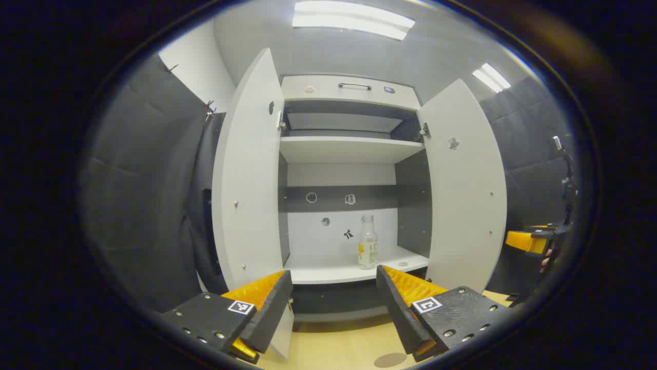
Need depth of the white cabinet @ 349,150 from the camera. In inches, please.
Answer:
Close to 22.6 in.
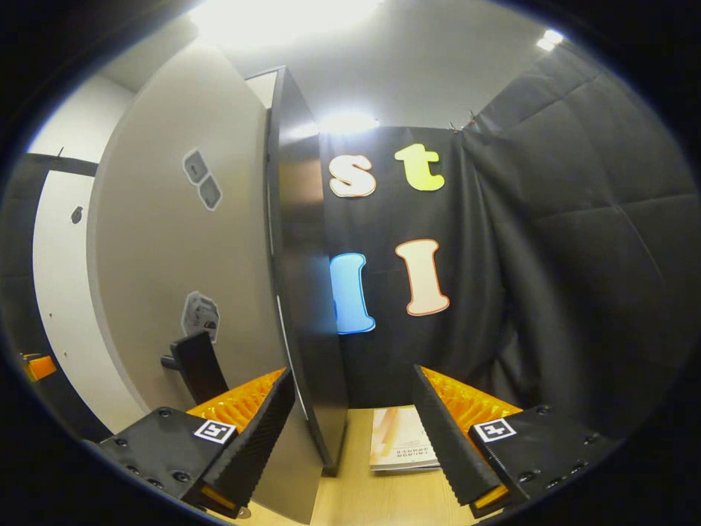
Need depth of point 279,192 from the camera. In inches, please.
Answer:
Close to 11.5 in.
